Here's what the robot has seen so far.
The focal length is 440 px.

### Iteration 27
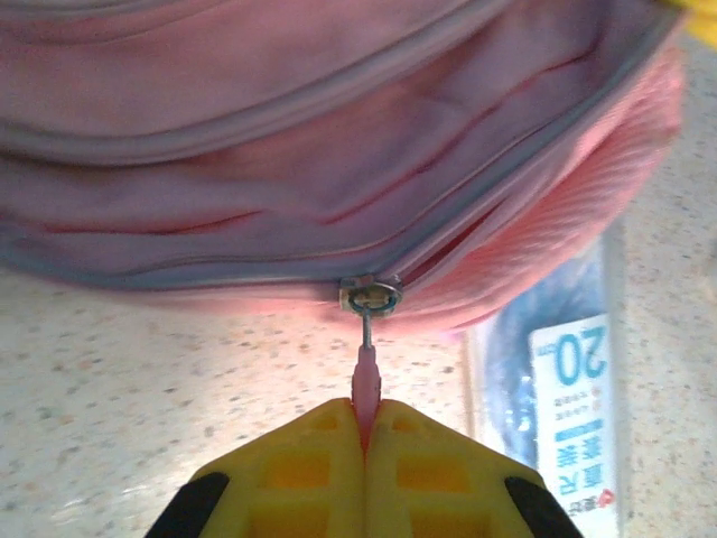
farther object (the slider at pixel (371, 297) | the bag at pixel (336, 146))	the bag
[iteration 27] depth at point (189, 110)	5.2 in
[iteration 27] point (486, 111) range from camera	5.7 in

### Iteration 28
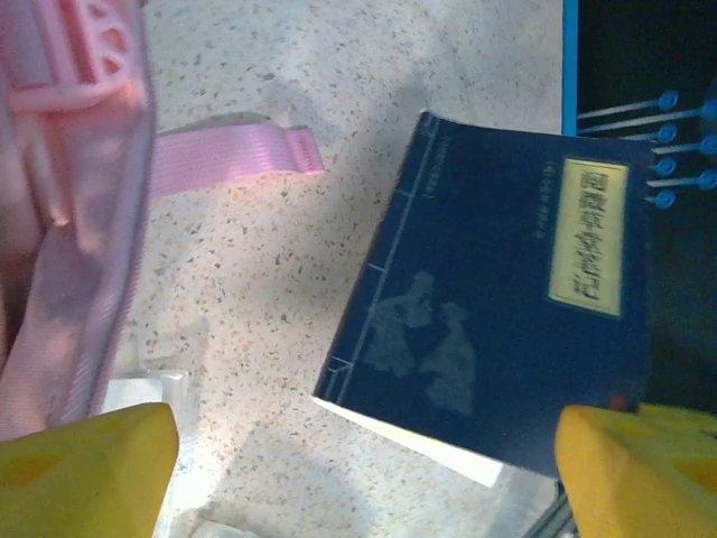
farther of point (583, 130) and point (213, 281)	point (583, 130)
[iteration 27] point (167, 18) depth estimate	4.9 in
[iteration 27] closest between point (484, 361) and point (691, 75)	point (484, 361)

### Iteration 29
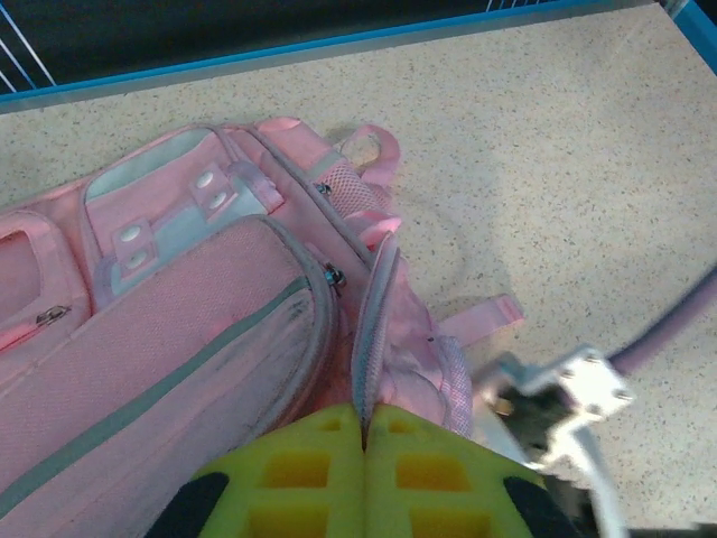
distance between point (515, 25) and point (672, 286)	14.0 in
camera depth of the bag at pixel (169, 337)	10.0 in
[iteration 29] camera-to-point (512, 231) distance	16.2 in
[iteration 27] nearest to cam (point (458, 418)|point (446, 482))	point (446, 482)

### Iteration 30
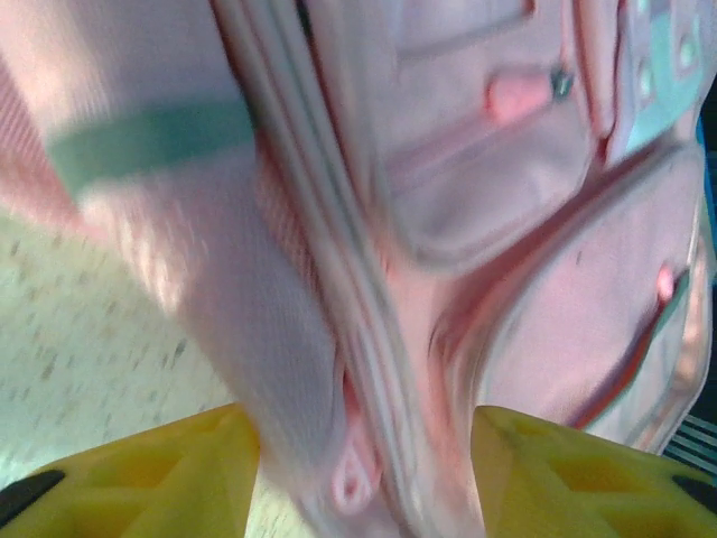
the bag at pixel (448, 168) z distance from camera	5.4 in
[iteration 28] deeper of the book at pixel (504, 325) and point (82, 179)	the book at pixel (504, 325)

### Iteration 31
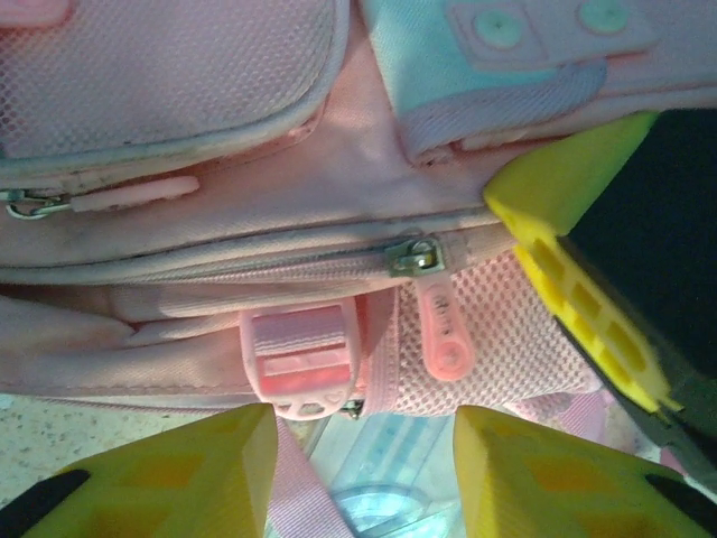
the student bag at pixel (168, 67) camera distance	4.2 in
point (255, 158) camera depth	4.6 in
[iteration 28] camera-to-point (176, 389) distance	7.6 in
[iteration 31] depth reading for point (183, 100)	4.1 in
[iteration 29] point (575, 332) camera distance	14.9 in
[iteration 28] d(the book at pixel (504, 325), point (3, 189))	7.3 in
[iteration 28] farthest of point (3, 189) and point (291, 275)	point (291, 275)
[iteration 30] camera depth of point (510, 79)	5.8 in
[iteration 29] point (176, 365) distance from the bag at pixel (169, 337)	0.8 in
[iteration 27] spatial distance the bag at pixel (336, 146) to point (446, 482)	4.2 in
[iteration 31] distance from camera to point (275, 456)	3.7 in
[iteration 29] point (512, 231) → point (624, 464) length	8.4 in
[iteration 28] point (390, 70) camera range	11.5 in
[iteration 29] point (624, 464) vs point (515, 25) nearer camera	point (624, 464)
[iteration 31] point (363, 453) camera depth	7.9 in
